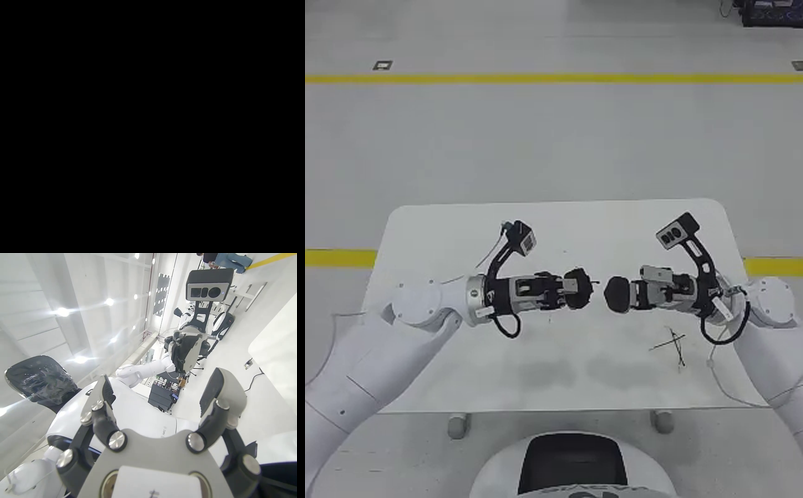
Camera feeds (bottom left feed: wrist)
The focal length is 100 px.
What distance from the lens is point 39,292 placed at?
2979 mm

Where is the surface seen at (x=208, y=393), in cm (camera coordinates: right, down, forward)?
(4.4, 2.2, 8.9)

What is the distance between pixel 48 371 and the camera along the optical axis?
426mm

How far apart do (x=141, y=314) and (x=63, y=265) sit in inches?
167.20

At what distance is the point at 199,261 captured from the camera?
530.3 centimetres

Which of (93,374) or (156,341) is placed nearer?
(93,374)

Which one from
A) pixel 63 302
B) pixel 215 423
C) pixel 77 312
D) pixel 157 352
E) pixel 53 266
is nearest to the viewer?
pixel 215 423

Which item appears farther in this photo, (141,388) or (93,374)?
(141,388)

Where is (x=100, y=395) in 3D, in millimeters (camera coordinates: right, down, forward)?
(-51, 25, 92)

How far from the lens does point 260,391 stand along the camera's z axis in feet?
3.791

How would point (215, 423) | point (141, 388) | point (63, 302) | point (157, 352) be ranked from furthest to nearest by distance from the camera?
point (157, 352) > point (141, 388) > point (63, 302) > point (215, 423)

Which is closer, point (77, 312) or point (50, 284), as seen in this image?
point (50, 284)

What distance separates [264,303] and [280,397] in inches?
64.47

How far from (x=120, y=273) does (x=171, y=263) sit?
3.218 meters

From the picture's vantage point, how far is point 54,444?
313mm

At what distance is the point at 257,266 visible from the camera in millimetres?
2315

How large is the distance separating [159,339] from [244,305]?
6.223 m

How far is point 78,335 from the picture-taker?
14.024 feet

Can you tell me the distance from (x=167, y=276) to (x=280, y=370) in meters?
8.172

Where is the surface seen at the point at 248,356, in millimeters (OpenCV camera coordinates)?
(1374, -160, 1570)

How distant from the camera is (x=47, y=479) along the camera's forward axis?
264mm

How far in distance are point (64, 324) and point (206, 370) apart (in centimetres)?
515.1

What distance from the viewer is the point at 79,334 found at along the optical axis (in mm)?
4301
